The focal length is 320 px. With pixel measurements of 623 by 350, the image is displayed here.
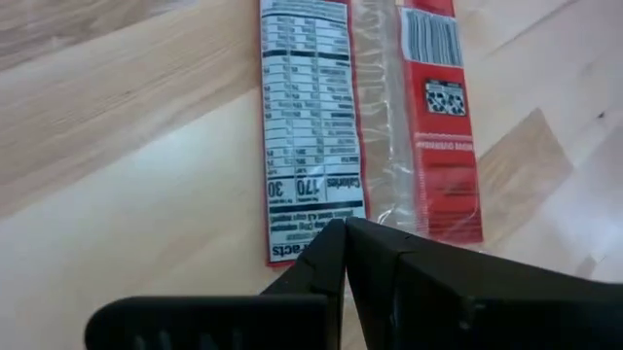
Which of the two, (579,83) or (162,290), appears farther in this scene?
(579,83)

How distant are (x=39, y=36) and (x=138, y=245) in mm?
85

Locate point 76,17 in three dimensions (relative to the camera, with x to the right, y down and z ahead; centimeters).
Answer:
(-9.1, -6.1, 11.9)

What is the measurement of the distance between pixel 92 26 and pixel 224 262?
0.107 metres

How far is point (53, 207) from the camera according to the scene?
11.2cm

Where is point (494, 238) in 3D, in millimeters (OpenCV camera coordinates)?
(106, 36, 185)

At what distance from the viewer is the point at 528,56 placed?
203 millimetres

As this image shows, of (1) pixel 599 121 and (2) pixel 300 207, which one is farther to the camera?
(1) pixel 599 121

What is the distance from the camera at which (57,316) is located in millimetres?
110

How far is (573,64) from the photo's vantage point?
216 millimetres

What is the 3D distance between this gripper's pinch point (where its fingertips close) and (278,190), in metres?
0.041

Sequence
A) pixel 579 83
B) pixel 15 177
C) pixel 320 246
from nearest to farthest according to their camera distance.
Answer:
pixel 320 246
pixel 15 177
pixel 579 83

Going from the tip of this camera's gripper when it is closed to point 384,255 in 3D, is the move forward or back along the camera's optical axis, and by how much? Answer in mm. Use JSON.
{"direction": "back", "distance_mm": 40}

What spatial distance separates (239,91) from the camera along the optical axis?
139mm

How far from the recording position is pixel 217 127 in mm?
135

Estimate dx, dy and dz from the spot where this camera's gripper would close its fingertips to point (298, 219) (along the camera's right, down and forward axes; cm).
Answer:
(-1.7, -0.1, 2.9)

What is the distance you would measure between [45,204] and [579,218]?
0.298m

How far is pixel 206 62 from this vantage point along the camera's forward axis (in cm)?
13.5

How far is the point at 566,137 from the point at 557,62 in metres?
0.051

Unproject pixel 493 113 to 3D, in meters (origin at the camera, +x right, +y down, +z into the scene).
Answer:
(0.109, -0.040, 0.191)

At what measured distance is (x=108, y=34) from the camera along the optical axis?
12.2cm

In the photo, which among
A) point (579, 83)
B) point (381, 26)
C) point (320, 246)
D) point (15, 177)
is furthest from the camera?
point (579, 83)

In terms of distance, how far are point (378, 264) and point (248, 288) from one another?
8.3 cm

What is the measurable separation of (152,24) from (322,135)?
84mm

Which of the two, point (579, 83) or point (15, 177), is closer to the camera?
point (15, 177)

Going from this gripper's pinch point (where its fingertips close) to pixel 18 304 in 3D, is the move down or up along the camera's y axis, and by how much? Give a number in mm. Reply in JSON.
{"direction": "down", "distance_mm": 24}

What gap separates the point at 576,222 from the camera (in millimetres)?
213
